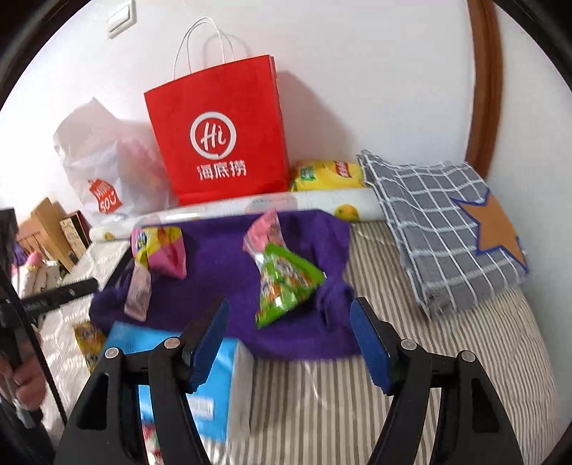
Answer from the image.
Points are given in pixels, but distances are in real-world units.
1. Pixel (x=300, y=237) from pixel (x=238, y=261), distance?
Roughly 9.4 centimeters
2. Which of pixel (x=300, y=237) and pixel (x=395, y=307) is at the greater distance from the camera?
Pixel (x=300, y=237)
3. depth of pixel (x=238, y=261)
Roughly 30.4 centimeters
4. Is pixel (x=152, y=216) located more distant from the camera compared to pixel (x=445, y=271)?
Yes
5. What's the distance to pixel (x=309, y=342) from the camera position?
Roughly 17.6 centimeters
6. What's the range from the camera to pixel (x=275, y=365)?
Roughly 19.4 centimeters
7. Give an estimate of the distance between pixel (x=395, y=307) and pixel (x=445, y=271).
Roughly 7.9 centimeters
